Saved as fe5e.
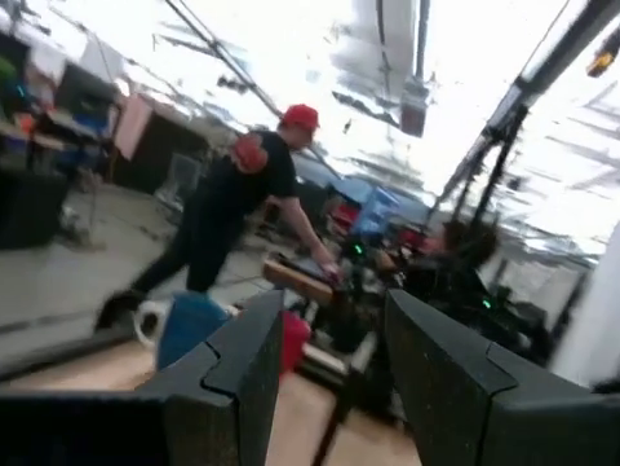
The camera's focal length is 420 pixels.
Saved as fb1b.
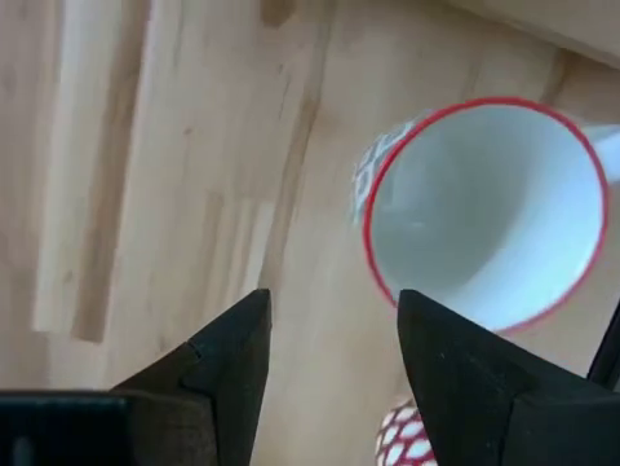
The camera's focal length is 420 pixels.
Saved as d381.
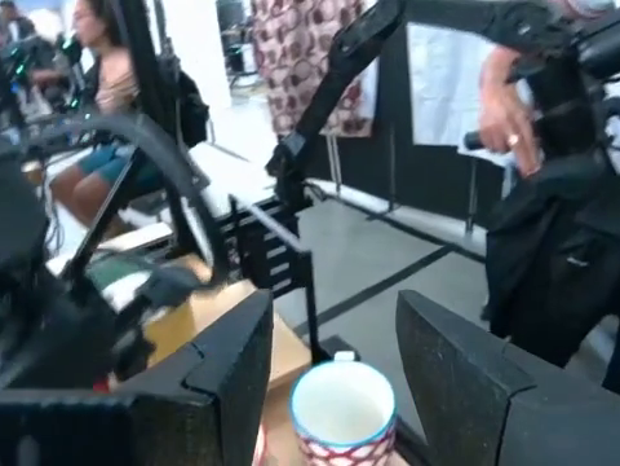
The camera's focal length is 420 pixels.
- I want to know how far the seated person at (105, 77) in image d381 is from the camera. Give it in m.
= 1.90
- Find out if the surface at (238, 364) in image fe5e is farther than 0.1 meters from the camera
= Nope.
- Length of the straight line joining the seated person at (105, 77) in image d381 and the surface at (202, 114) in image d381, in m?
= 0.59
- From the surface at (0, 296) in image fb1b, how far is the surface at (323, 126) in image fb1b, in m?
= 0.22
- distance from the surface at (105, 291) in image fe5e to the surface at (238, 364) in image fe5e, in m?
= 3.41
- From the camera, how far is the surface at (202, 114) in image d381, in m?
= 2.39
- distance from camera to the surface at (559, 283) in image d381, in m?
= 0.83
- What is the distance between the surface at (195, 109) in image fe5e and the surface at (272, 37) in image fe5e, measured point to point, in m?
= 1.61
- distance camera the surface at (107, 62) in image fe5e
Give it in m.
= 4.57
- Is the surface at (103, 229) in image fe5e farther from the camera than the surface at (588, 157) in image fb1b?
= Yep.
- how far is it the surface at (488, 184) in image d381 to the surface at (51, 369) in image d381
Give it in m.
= 2.41
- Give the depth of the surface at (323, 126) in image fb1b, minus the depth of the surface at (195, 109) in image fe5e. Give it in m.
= -5.07
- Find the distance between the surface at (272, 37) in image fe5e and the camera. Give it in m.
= 4.18
